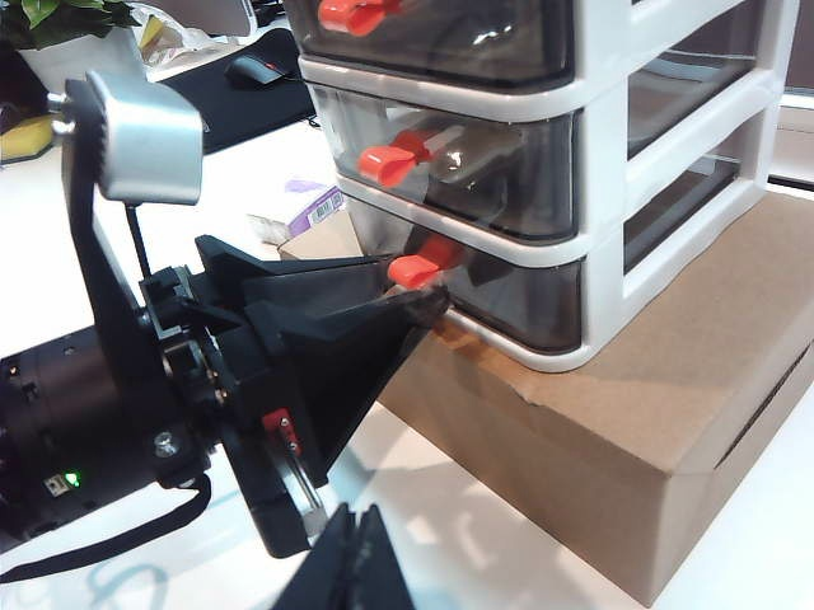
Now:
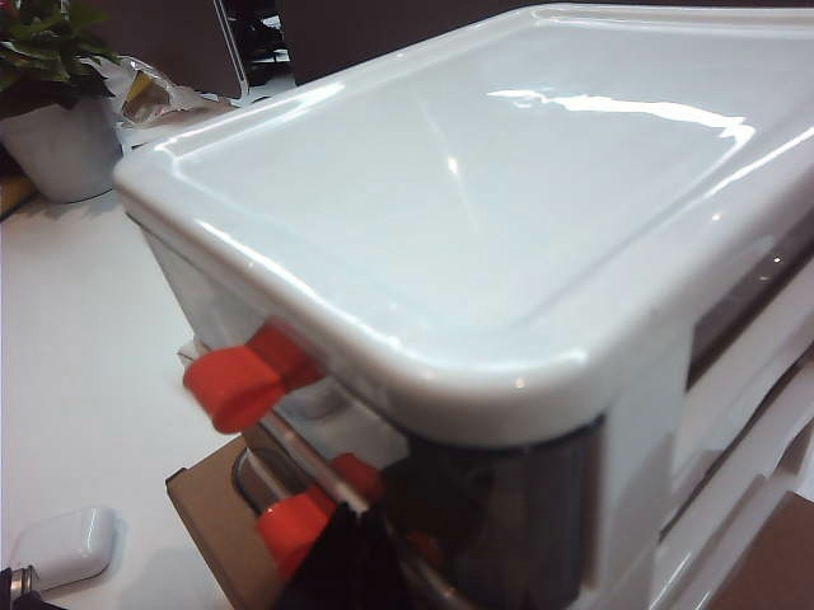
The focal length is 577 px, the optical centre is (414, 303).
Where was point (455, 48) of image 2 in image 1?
out of view
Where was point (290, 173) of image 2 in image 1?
out of view
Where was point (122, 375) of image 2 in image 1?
[190, 246]
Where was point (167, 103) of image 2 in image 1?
[180, 45]
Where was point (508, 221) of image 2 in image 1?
out of view
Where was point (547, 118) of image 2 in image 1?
out of view
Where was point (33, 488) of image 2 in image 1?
hidden
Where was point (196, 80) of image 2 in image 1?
[205, 23]
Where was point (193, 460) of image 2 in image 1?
hidden
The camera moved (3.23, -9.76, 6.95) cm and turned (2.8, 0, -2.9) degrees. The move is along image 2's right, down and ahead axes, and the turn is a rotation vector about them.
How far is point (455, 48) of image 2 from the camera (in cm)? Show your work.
Same point in image 1: out of view, so can't triangulate
Estimated depth ≈ 17.6 cm
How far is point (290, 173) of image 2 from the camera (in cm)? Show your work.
Same point in image 1: out of view, so can't triangulate
Estimated depth ≈ 11.7 cm
